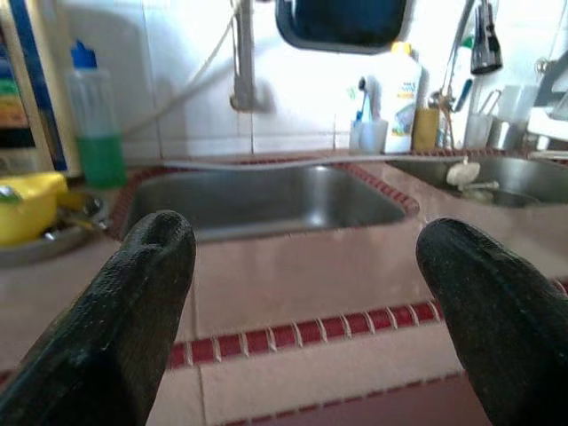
Input: From the image, estimate how long the green-filled bottle at 91,124 really is. A rough figure will do.
Output: around 8 inches
